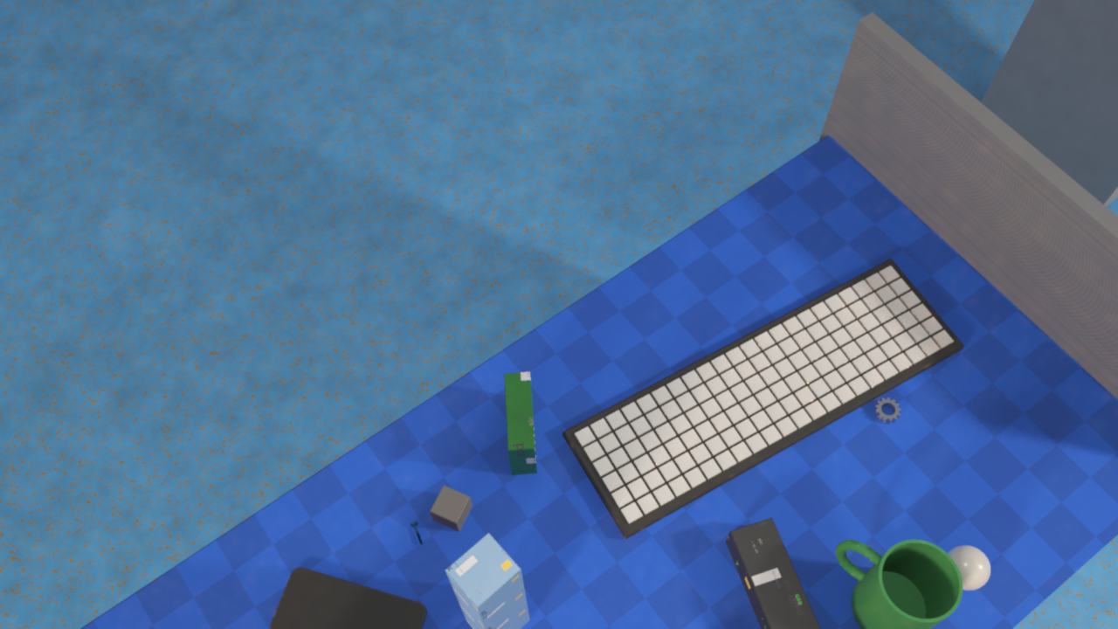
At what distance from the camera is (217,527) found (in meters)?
1.73

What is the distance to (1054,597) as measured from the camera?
1655mm

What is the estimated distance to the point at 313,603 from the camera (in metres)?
1.03

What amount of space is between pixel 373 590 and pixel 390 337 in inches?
35.08

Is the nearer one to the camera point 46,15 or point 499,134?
point 499,134

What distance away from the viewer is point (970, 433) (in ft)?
3.66

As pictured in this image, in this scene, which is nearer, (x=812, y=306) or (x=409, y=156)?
(x=812, y=306)

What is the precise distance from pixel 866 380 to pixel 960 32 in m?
1.38

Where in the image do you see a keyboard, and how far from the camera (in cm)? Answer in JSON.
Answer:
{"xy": [758, 396], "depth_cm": 111.9}

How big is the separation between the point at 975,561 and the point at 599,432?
38.7cm

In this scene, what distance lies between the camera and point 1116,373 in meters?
1.11

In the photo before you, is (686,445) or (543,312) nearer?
(686,445)

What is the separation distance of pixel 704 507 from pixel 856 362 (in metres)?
0.23

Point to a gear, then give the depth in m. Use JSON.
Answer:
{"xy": [889, 404], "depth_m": 1.125}

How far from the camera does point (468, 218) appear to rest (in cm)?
200.7

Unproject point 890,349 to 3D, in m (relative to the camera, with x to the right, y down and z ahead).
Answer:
(0.362, 0.038, 1.144)

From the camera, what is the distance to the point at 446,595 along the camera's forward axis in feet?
3.41

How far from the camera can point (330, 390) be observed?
184.1 centimetres

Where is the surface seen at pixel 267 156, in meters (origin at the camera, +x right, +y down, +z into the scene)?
(-0.580, -0.314, 2.083)
